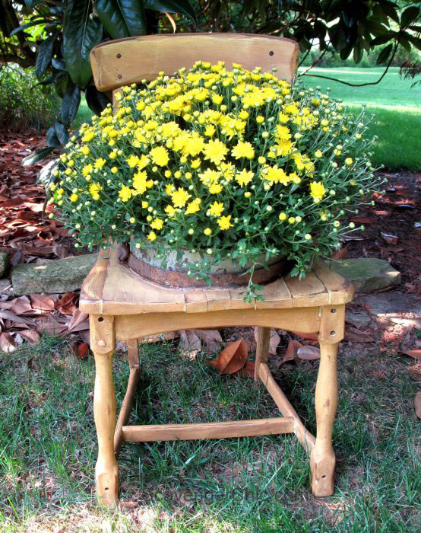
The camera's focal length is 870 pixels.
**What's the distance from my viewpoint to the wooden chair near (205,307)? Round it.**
About 1.3m from the camera.

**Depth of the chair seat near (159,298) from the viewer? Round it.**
It's 1.3m away.

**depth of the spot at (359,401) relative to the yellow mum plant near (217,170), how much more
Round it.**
0.4m farther.

